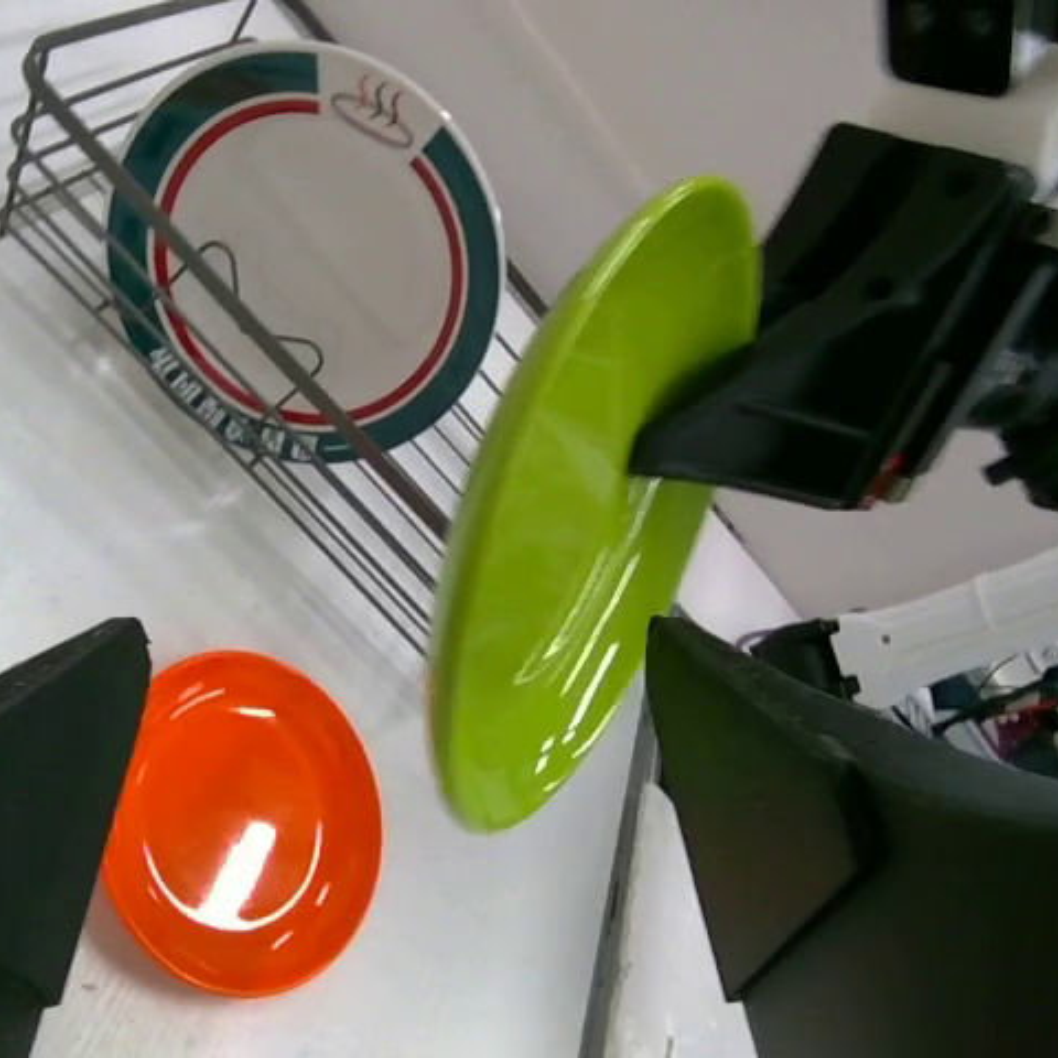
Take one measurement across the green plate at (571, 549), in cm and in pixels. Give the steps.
Physical size ≈ 13.4 cm
Opposite edges: (467, 825), (702, 179)
Size in the image = √((702 - 467)² + (825 - 179)²) = 687 px
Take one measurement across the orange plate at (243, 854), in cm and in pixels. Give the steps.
Physical size ≈ 14.5 cm
Opposite edges: (206, 987), (295, 674)
Size in the image = √((295 - 206)² + (987 - 674)²) = 325 px
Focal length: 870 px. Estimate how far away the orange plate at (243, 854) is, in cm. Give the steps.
Depth = focal length × physical size / size in the image = 870 × 14.5 / 325 = 38.8 cm
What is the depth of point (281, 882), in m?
0.40
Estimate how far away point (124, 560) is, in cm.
41.2
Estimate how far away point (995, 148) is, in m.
0.23
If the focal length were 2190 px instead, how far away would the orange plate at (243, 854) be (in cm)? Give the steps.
Depth = focal length × physical size / size in the image = 2190 × 14.5 / 325 = 97.7 cm
